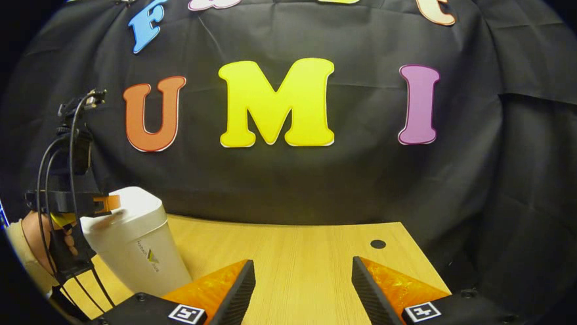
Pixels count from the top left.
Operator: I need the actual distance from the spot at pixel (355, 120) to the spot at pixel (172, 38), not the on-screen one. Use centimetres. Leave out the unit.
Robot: 79.9
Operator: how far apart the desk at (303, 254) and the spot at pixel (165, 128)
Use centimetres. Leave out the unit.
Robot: 70.8
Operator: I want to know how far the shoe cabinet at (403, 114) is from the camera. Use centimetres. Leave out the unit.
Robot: not in the image
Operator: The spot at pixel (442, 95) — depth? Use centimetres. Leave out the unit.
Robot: 58.2
